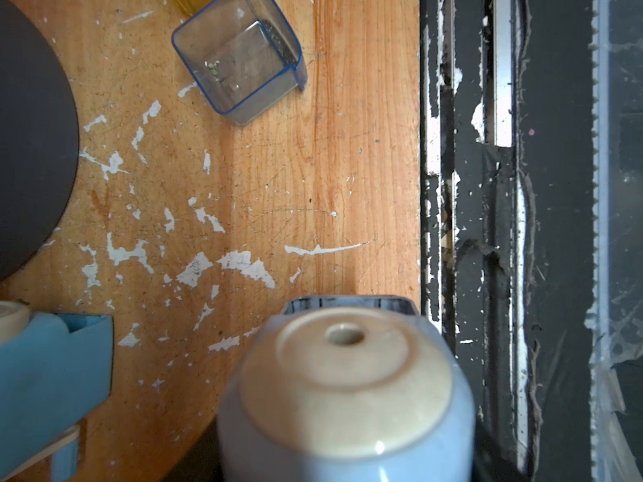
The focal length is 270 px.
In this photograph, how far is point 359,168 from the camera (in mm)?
173

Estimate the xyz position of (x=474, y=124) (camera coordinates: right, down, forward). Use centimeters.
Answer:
(10.3, -7.3, 17.1)

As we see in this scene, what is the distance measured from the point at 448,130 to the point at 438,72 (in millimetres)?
37

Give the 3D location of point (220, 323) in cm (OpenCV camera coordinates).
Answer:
(-6.3, 4.9, 18.1)

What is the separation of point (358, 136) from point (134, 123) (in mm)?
140

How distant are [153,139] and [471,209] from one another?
209 millimetres

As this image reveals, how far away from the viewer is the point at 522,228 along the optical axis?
0.170 metres

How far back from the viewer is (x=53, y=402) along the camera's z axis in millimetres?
147

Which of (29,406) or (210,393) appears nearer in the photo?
(29,406)

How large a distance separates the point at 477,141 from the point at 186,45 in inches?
7.27

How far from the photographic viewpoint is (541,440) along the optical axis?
17.4cm

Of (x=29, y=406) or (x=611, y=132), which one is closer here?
(x=29, y=406)

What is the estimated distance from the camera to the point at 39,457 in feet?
0.514

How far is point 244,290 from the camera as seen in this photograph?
18.0cm

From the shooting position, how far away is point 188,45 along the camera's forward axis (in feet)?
0.519

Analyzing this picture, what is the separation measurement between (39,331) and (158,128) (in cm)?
11.6

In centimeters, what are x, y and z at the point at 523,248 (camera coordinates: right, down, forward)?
(13.7, 0.5, 17.0)

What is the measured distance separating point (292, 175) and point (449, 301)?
130mm

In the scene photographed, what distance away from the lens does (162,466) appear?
7.33 inches

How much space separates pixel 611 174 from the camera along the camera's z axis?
16.5 centimetres

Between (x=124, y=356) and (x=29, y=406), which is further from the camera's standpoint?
(x=124, y=356)
